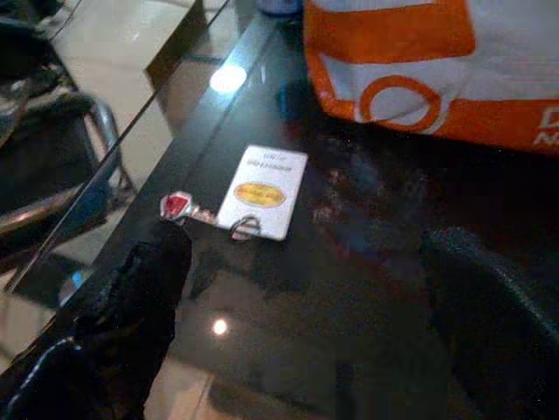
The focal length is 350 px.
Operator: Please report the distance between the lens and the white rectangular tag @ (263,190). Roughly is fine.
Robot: About 0.26 m
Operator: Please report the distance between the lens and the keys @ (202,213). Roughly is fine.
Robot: About 0.26 m
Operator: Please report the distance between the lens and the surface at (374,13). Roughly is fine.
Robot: About 0.22 m
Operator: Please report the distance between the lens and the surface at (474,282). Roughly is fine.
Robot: About 0.08 m
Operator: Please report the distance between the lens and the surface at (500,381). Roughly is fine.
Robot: About 0.07 m
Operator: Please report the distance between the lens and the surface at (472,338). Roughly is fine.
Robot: About 0.07 m
